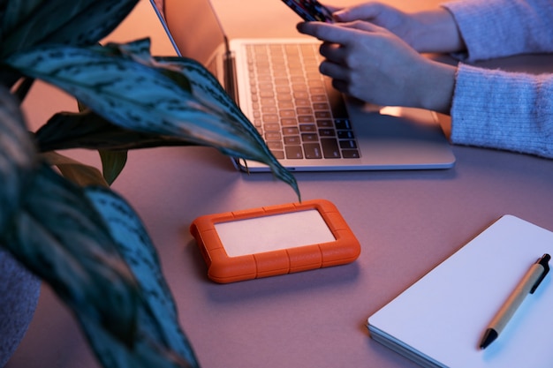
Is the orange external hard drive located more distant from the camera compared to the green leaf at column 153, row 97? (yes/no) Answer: Yes.
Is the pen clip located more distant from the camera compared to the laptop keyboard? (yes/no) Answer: No.
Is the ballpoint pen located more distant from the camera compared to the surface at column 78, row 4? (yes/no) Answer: Yes.
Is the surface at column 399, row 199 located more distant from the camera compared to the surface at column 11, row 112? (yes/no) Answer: Yes.
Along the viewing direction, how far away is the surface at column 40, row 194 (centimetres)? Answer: 54.5
